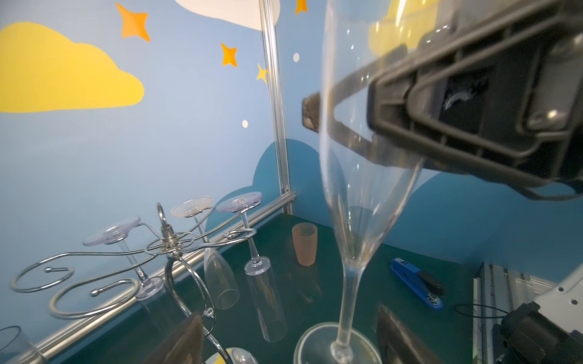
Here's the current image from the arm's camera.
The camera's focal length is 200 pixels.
1. What's the distance from my viewpoint to the brown cup, in millimetres? Tell me briefly.
Approximately 661 mm.
2. Could you tell me the width of the brown cup, in millimetres? Tell me briefly.
Looks like 71 mm.
3. From this photo, how wide is the blue stapler, in millimetres? Tell me briefly.
roughly 58 mm
